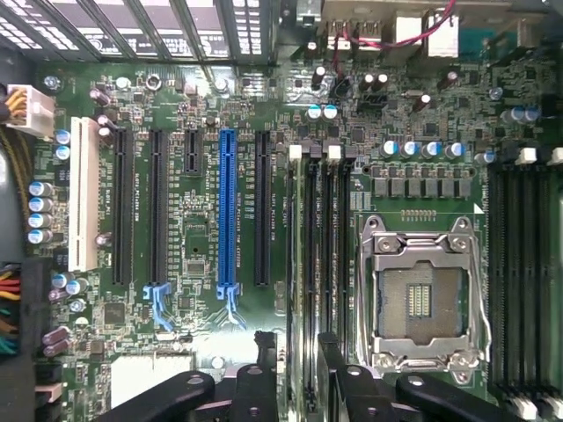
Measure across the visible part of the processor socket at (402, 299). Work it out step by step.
Real span: about 7.7 cm
Edges: (355, 298), (482, 301)
Apparent span = sqrt((482 - 355)^2 + (301 - 298)^2) = 127 px
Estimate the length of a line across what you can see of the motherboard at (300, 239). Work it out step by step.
Real span: about 28.1 cm
Edges: (33, 243), (503, 237)
Apparent span = sqrt((503 - 33)^2 + (243 - 237)^2) = 470 px
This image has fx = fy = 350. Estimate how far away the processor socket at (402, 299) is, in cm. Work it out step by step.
Distance from the camera = focal length * real span / apparent span = 350 * 7.7 / 127 = 21.2 cm
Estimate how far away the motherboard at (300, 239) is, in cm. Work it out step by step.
Distance from the camera = focal length * real span / apparent span = 350 * 28.1 / 470 = 20.9 cm
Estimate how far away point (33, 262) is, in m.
0.186
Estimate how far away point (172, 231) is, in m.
0.206
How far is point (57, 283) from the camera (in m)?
0.195
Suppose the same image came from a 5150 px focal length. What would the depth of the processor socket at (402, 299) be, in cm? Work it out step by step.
Distance from the camera = focal length * real span / apparent span = 5150 * 7.7 / 127 = 312.2 cm
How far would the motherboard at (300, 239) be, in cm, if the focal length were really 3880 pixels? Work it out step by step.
Distance from the camera = focal length * real span / apparent span = 3880 * 28.1 / 470 = 232.0 cm
